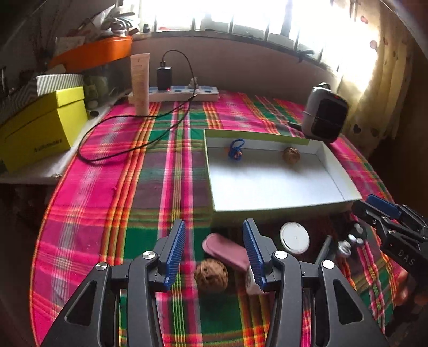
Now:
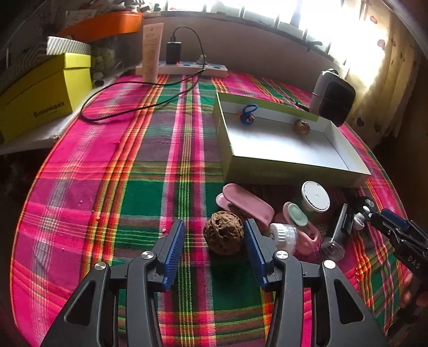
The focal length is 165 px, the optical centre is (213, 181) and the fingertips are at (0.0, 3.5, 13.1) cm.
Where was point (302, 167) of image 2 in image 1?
[285, 210]
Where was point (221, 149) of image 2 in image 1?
[207, 195]
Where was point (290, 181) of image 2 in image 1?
[274, 221]
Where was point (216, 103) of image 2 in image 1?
[204, 140]
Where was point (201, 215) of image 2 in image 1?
[190, 259]
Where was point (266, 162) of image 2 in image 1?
[246, 212]
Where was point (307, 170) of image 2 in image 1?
[290, 211]
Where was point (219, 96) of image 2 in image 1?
[206, 134]
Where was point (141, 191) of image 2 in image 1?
[139, 238]
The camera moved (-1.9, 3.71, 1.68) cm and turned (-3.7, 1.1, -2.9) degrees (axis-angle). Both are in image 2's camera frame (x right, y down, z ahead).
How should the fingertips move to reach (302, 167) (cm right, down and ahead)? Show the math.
In image 1: (285, 210)
Lens distortion: too large to triangulate
Depth by eye ≈ 14.6 cm
Right of the camera ≈ 8.8 cm
Down from the camera ≈ -1.4 cm
From the fingertips = (right, down, depth) - fingertips = (8.8, -1.4, 14.6) - (0.0, 3.5, 13.1) = (8.8, -4.9, 1.5) cm
Between the fingers? no
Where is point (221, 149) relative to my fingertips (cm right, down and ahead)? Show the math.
In image 1: (207, 195)
Lens distortion: small
Corrected for the turn = (207, 195) rotated by (3.7, -1.1, 2.9) degrees = (203, 184)
Parallax in y = 184 - 149 = 35 px
Pixels from centre = 184 - 181 = 3 px
Depth = (focal length · move down - pixels from centre · move ahead) / parallax = (165 · 3.71 - 3 · 1.68) / 35 = (612.15 - 5.04) / 35 = 607.11 / 35 = 17.3 cm
Right of the camera = (x - centre x) · depth / focal length = (221 - 213) · 17.3 / 165 = 0.8 cm
Down from the camera = (y - centre y) · depth / focal length = (149 - 181) · 17.3 / 165 = -3.4 cm
From the fingertips = (right, down, depth) - fingertips = (0.8, -3.4, 17.3) - (0.0, 3.5, 13.1) = (0.8, -6.9, 4.2) cm
Between the fingers? no
